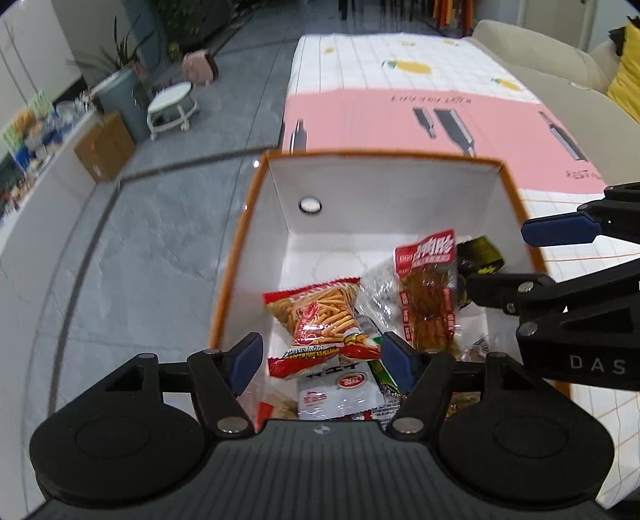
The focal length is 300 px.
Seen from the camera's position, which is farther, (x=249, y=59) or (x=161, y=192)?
(x=249, y=59)

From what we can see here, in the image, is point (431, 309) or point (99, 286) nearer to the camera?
point (431, 309)

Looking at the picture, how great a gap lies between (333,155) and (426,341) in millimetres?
170

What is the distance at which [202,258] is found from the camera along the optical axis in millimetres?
846

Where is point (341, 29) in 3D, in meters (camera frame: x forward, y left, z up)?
(2.025, -0.178, 2.112)

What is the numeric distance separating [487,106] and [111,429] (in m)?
0.67

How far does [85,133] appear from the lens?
1.01m

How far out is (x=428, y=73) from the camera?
550 mm

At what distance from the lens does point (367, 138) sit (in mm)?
425

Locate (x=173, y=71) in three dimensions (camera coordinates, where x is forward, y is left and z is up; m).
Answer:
(1.844, 1.218, 1.614)

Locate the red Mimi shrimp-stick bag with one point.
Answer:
(320, 320)

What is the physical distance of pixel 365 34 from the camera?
6.218ft

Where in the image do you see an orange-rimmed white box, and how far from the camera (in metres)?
(256, 224), 0.227 metres

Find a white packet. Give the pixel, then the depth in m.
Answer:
(340, 392), 0.208 m

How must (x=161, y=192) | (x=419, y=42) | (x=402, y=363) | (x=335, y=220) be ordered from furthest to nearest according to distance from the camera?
(x=161, y=192)
(x=419, y=42)
(x=335, y=220)
(x=402, y=363)

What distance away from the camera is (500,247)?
0.757 feet

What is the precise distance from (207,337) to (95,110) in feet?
4.46

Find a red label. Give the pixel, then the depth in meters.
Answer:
(425, 251), 0.227 meters

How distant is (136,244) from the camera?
35.66 inches

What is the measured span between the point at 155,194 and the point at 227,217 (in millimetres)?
398

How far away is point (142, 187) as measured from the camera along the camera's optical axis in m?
1.07
